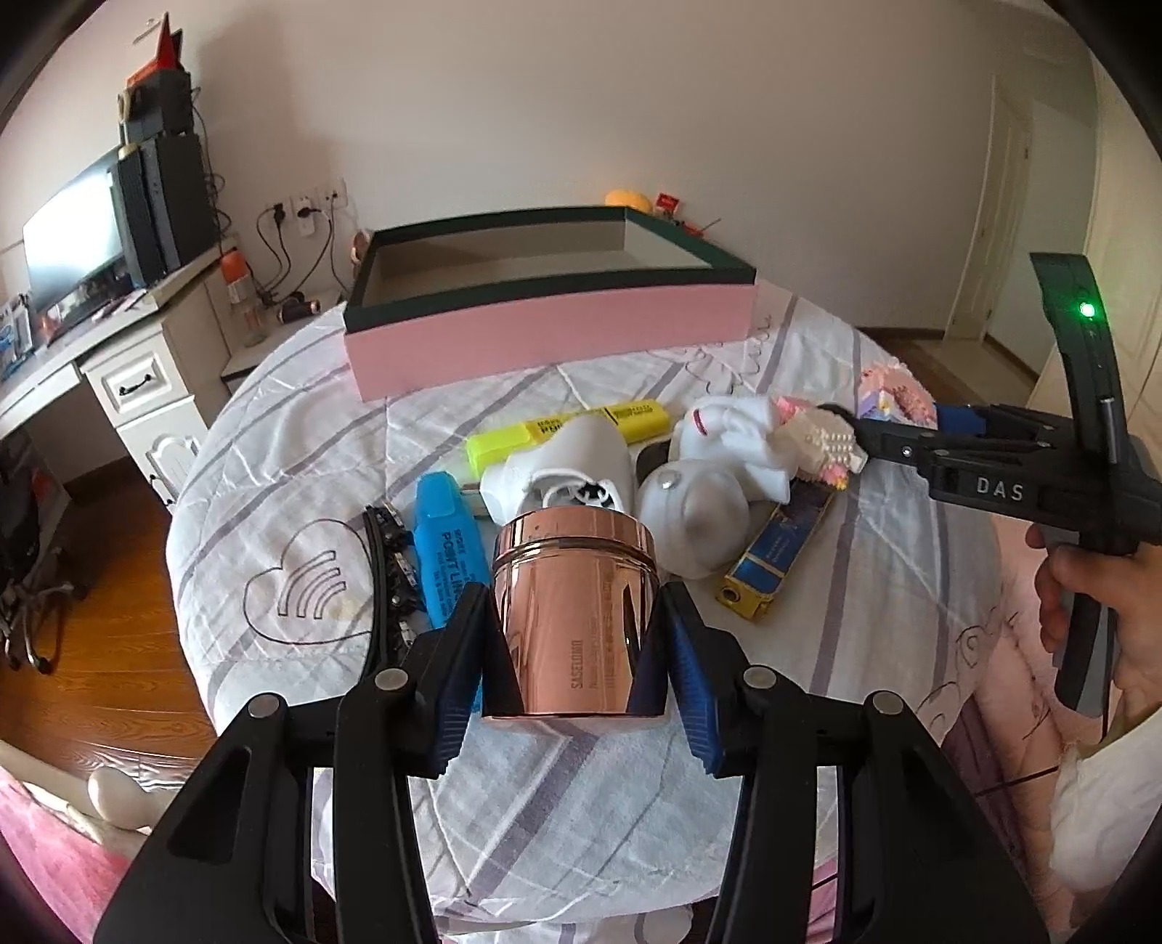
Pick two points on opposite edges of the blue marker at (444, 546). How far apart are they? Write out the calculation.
Physical size ≈ 2.5 cm
Opposite edges: (416, 554), (481, 537)
Size in pixels = sqrt((481 - 416)^2 + (554 - 537)^2) = 67 px
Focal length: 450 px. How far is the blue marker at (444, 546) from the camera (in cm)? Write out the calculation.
Depth = focal length * physical size / size in pixels = 450 * 2.5 / 67 = 16.8 cm
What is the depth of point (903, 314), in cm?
195.8
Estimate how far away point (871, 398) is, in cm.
18.5
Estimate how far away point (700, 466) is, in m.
0.15
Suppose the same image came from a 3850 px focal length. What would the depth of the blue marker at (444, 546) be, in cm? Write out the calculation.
Depth = focal length * physical size / size in pixels = 3850 * 2.5 / 67 = 143.7 cm
